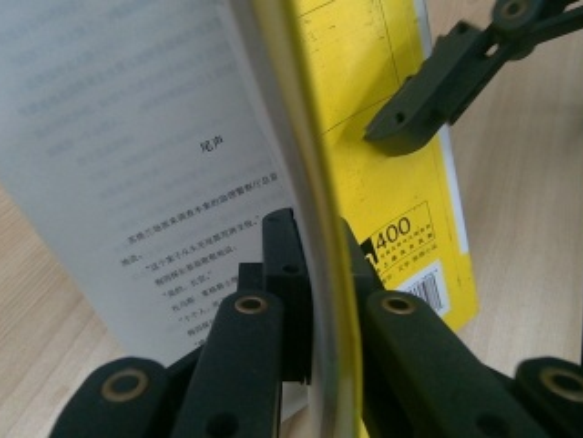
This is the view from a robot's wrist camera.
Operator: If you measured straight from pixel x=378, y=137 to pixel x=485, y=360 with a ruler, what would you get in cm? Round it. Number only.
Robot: 16
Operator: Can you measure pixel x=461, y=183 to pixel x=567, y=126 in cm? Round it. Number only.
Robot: 13
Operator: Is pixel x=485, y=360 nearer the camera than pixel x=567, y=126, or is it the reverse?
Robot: pixel x=485, y=360
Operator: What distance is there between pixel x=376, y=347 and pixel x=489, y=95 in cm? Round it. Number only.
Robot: 34
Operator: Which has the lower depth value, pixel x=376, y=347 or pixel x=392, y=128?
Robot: pixel x=376, y=347
